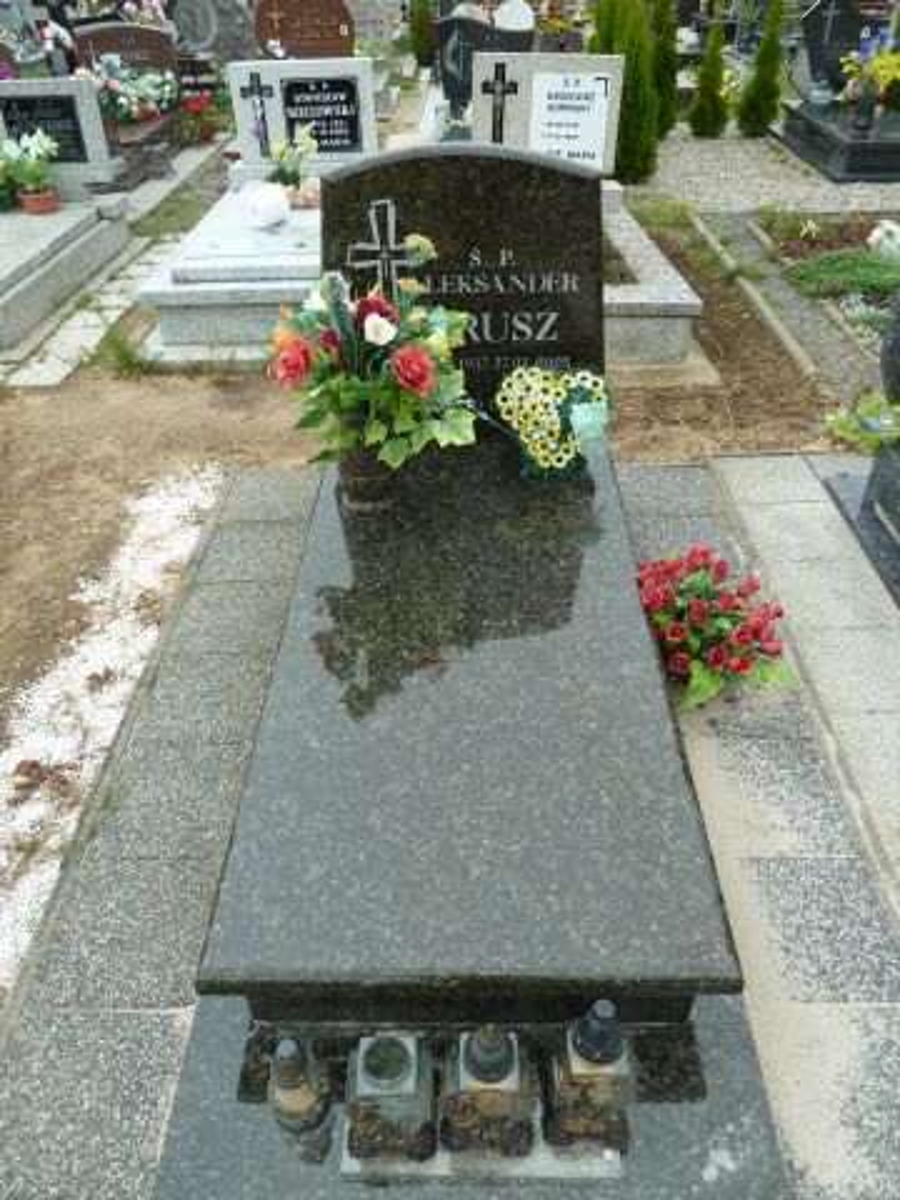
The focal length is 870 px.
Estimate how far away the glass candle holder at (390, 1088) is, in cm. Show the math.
Opposite edges: (390, 1030), (390, 1160)
Physical size ≈ 19.6 cm
Size in pixels = 1160 - 1030 = 130 px
Depth = focal length * physical size / size in pixels = 870 * 19.6 / 130 = 131.2 cm
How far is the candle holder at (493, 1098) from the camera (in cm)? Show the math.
Opposite edges: (487, 1024), (487, 1154)
Physical size ≈ 18.4 cm
Size in pixels = 1154 - 1024 = 130 px
Depth = focal length * physical size / size in pixels = 870 * 18.4 / 130 = 123.1 cm
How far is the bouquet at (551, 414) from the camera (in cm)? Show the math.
Opposite edges: (494, 406), (608, 406)
Physical size ≈ 30.0 cm
Size in pixels = 608 - 494 = 114 px
Depth = focal length * physical size / size in pixels = 870 * 30.0 / 114 = 228.9 cm
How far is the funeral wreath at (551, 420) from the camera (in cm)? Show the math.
Opposite edges: (497, 416), (608, 416)
Physical size ≈ 29.4 cm
Size in pixels = 608 - 497 = 111 px
Depth = focal length * physical size / size in pixels = 870 * 29.4 / 111 = 230.4 cm
